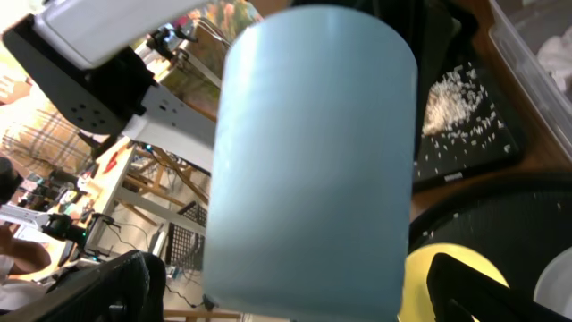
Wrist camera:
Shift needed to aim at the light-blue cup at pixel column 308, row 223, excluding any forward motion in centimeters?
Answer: right 0.6 and up 2.9
